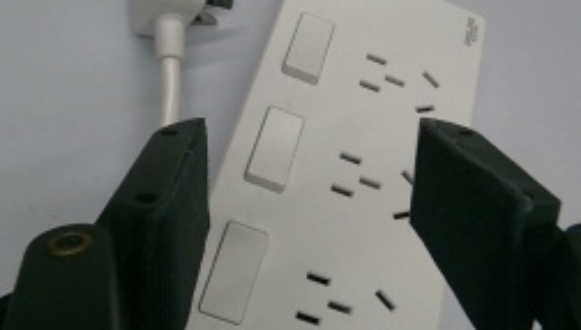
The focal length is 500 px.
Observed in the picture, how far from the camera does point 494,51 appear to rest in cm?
24.4

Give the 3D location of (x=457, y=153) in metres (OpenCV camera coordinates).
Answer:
(0.031, -0.002, 0.094)

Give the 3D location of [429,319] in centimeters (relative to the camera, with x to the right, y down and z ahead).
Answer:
(4.6, 5.1, 16.7)

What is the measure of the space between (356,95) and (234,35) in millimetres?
63

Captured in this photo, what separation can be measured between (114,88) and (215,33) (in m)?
0.049

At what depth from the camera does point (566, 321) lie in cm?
7.3

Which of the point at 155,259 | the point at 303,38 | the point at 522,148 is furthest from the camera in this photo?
the point at 522,148

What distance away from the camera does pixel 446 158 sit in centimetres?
9.7

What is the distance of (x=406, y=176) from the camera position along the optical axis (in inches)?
7.20

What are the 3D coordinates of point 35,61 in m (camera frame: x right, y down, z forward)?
(-0.099, -0.040, 0.191)

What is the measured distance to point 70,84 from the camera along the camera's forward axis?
0.627 feet

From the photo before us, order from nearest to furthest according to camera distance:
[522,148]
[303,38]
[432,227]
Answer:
[432,227] → [303,38] → [522,148]

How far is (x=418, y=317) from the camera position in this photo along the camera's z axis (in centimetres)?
16.7

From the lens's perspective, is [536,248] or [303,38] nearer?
[536,248]

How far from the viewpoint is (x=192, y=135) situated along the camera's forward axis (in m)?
0.100

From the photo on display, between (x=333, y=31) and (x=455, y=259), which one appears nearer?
(x=455, y=259)

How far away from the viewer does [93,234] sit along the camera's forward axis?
74mm

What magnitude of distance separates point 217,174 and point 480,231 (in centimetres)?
9.9

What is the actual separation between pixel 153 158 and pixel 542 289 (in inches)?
2.73

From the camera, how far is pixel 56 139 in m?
0.183

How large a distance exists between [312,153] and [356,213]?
0.085ft

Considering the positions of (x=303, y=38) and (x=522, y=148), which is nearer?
(x=303, y=38)
